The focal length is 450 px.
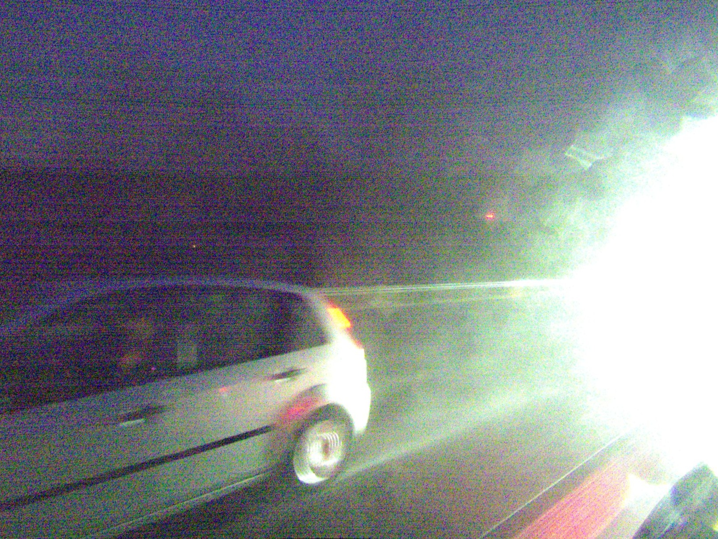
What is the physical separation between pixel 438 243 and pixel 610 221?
37637 millimetres

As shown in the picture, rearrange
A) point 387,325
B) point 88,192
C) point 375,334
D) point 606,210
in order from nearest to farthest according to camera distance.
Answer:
1. point 375,334
2. point 387,325
3. point 88,192
4. point 606,210

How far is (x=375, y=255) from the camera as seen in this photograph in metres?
25.9

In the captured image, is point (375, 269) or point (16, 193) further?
point (375, 269)

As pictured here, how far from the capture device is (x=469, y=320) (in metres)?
12.4

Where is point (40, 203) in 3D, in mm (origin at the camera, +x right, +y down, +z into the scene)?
(-10887, -2175, 14560)

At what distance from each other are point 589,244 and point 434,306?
37.7m

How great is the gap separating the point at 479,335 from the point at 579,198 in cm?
4874

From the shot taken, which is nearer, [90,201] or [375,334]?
[375,334]

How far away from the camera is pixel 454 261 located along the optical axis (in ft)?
105

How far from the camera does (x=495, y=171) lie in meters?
35.8

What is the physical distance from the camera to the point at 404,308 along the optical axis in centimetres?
1568

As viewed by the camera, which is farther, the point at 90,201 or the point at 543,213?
the point at 543,213

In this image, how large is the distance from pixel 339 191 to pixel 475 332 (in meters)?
19.7

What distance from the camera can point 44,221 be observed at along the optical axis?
15819mm

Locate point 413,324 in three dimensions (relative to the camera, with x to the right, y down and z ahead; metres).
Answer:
(1.41, 1.36, 11.64)

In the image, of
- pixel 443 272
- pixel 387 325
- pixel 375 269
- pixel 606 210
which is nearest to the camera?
pixel 387 325

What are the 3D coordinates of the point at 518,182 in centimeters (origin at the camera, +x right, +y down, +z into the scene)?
(1290, -677, 3688)

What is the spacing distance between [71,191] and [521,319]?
1600 centimetres

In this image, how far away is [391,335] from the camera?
9.57 m

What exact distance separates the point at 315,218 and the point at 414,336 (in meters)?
17.0

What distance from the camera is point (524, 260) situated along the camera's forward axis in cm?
3792

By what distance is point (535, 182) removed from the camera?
40.2 m
